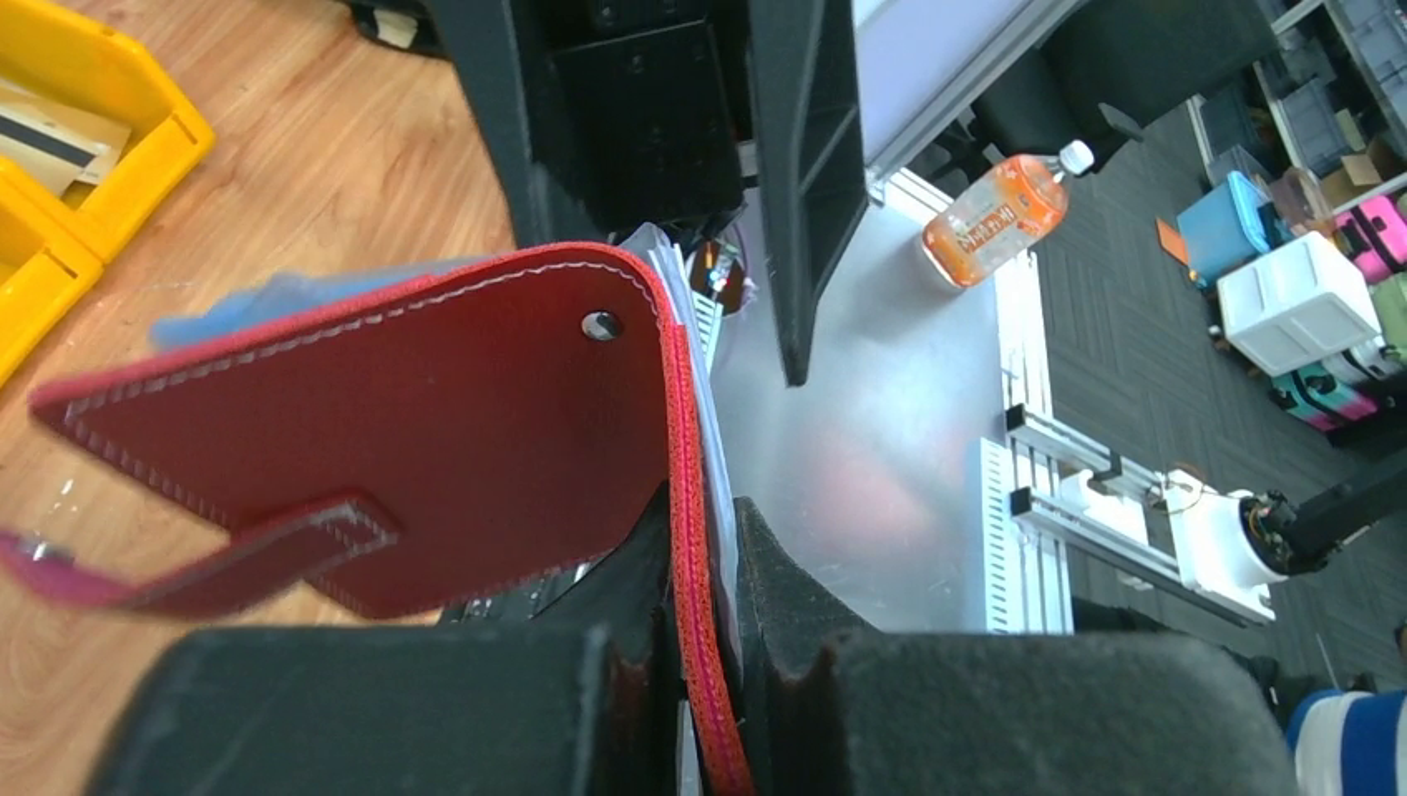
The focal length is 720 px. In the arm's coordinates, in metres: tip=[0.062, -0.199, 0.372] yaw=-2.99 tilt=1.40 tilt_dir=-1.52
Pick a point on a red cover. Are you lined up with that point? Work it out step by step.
Red cover: pixel (535, 431)
Where the gripper would land if lowered straight down: (432, 684)
Gap right in the picture: about -0.036 m, ignoring height (the point only appears right of the landing spot because of the viewpoint)
Gap up in the picture: about 0.009 m
Picture right, in the arm's axes = (cos(yaw), sin(yaw)) = (cos(-2.99), sin(-2.99)) = (-0.989, -0.151)
Picture up, in the arm's axes = (-sin(yaw), cos(yaw)) = (0.151, -0.989)
Move = gap right * picture right + gap up * picture up = -0.036 * (-0.989, -0.151) + 0.009 * (0.151, -0.989) = (0.037, -0.003) m
New position = tip + move = (0.062, -0.199) + (0.037, -0.003) = (0.099, -0.202) m
Distance to move = sqrt(0.037^2 + (-0.003)^2) = 0.037 m
Lined up (within 0.02 m)? 0.037 >= 0.02, so no
